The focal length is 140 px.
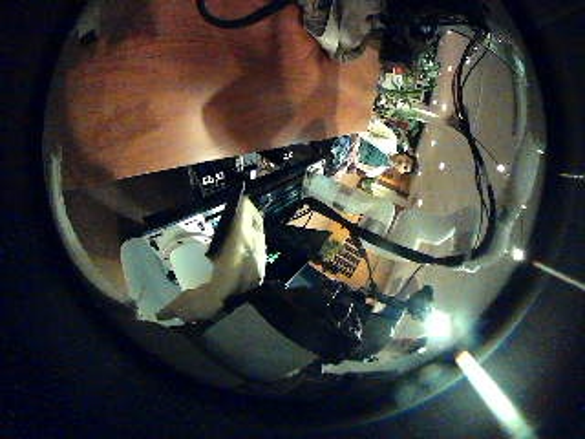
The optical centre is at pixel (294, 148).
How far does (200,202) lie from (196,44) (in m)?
0.277

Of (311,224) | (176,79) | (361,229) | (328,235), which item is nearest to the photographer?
(176,79)

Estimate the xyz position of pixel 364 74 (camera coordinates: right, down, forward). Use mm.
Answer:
(306, -323, 517)

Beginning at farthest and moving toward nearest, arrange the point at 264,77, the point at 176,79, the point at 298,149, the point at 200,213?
the point at 298,149 > the point at 200,213 > the point at 264,77 > the point at 176,79

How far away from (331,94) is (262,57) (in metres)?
0.230

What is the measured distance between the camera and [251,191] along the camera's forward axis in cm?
31.2

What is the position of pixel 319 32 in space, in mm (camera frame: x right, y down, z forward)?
(47, -223, 213)

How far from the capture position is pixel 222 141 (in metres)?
0.168

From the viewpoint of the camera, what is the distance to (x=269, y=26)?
0.511 ft

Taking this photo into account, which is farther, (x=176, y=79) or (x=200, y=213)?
(x=200, y=213)

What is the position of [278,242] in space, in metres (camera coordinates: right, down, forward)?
(-0.046, 0.275, 0.353)

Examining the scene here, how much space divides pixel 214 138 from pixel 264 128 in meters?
0.080

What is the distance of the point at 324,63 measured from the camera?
282 mm

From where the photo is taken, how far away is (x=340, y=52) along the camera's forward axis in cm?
28.1

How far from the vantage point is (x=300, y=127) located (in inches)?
11.39

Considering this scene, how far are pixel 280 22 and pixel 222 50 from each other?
109mm

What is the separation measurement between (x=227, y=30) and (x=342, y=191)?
49.1cm

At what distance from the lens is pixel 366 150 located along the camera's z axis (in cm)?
121.8

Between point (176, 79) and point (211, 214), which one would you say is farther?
point (211, 214)

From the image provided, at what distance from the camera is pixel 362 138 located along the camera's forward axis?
1.202 m

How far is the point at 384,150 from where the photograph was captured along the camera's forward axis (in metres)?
1.117

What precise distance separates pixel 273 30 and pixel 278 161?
0.354 metres

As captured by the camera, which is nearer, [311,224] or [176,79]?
[176,79]
